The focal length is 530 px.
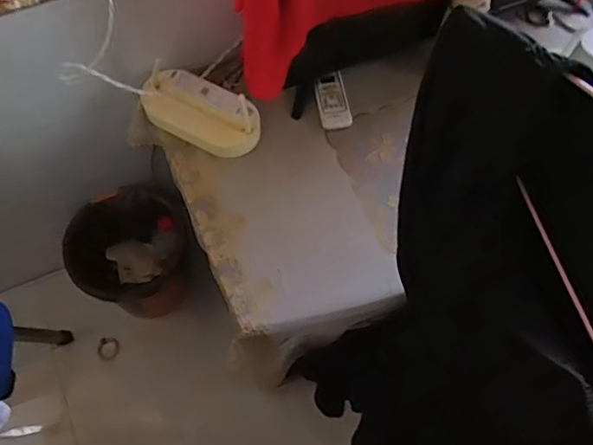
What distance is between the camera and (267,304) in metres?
0.841

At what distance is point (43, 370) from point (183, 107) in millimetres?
1053

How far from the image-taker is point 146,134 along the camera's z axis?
1.048 meters

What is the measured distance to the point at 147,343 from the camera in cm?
174.2

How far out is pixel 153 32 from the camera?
942 millimetres

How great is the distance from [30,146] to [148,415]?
0.996 meters

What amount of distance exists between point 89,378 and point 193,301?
0.586m

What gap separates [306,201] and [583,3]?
0.782m

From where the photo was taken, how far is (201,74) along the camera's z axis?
1.027 meters

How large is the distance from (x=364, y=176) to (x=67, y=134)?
29.63 inches

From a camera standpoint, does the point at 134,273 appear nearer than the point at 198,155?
No

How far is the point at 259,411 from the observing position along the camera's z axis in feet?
4.250

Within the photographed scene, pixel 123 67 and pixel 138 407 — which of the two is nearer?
pixel 123 67

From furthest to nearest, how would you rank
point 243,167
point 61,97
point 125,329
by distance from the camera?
point 125,329 > point 61,97 > point 243,167

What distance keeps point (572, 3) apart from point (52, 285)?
1.473 meters

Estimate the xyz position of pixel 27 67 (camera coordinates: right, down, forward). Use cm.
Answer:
(-58.7, -33.9, 116.7)

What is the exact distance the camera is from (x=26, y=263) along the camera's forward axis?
1313 mm

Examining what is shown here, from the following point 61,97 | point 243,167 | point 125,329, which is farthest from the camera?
point 125,329

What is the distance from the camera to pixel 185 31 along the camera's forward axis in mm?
954

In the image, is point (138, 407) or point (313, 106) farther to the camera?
point (138, 407)

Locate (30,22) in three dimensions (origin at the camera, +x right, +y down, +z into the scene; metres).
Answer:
(-0.552, -0.416, 1.110)

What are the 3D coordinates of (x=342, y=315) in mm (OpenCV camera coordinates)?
(74, 149, 858)

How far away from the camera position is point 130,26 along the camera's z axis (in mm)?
926
